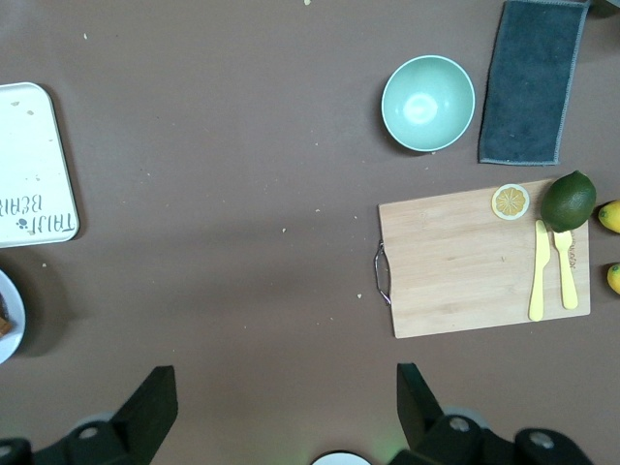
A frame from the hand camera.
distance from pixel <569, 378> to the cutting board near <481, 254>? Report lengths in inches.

approx 11.3 inches

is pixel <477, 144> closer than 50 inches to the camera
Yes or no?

yes

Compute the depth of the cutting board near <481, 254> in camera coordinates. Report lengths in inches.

The cutting board near <481, 254> sits about 24.3 inches away.

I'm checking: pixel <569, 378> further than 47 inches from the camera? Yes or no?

no

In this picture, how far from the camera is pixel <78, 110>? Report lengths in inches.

Roughly 24.4 inches from the viewpoint.

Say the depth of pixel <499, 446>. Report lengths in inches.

4.0 inches or so.

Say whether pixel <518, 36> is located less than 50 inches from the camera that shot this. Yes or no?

yes

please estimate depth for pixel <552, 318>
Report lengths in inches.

I'd say 24.8 inches.

